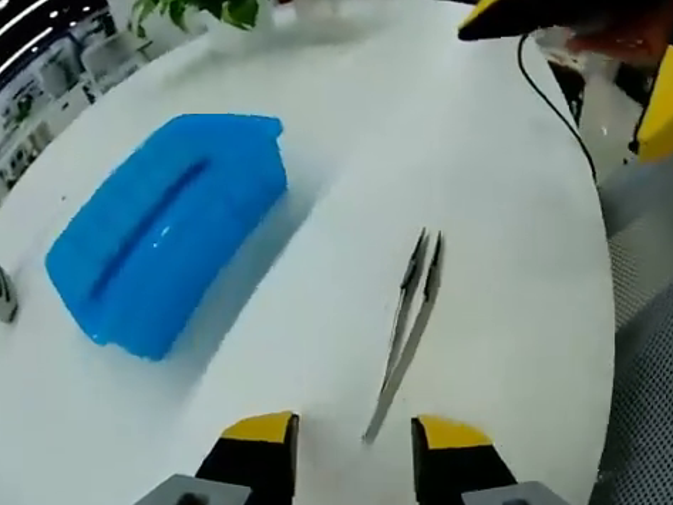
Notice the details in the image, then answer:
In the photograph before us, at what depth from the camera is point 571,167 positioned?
0.694ft

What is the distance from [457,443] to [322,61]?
46.7cm

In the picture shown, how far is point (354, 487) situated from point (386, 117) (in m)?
0.287

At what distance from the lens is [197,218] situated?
0.147 m

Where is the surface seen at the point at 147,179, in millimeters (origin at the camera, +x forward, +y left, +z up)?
(208, 157, 62)

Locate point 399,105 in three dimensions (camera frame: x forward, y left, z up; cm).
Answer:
(27.9, -6.2, 15.2)

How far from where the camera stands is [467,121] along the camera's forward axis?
0.255 metres

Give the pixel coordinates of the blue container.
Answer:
(164, 249)

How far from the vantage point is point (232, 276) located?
176mm

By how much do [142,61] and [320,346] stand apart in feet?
9.741

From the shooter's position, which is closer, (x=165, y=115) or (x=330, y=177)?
(x=330, y=177)

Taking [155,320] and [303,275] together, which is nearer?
[155,320]

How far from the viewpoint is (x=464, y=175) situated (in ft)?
0.685

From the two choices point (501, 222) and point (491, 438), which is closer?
point (491, 438)

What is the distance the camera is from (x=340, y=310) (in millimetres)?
157

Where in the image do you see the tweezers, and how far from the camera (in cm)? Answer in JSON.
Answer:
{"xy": [419, 320], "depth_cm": 14.8}

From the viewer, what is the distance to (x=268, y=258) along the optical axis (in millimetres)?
181

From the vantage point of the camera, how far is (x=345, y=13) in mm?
671

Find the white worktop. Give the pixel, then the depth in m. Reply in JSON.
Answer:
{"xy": [498, 228], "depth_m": 0.177}

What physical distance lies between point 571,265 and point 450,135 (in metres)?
0.152
